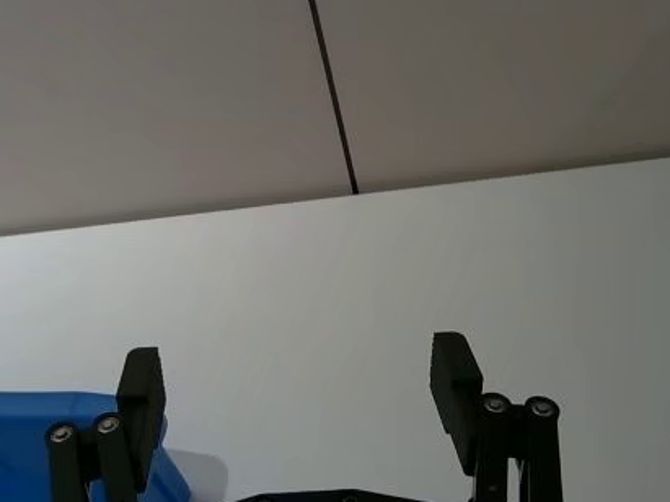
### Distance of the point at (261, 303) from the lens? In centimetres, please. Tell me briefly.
Along the camera's viewing axis, the point at (261, 303) is 44.4 centimetres out.

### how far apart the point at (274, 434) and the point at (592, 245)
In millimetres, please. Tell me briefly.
The straight-line distance between the point at (274, 434) and the point at (592, 245) is 230 millimetres.

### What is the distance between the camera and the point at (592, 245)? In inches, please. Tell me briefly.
The point at (592, 245) has a depth from the camera of 16.6 inches.

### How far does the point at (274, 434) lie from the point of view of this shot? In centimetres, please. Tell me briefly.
The camera sees the point at (274, 434) at a depth of 37.5 centimetres.

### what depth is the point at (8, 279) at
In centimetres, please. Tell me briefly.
The point at (8, 279) appears at a camera distance of 51.0 centimetres.

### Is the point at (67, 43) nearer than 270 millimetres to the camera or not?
No

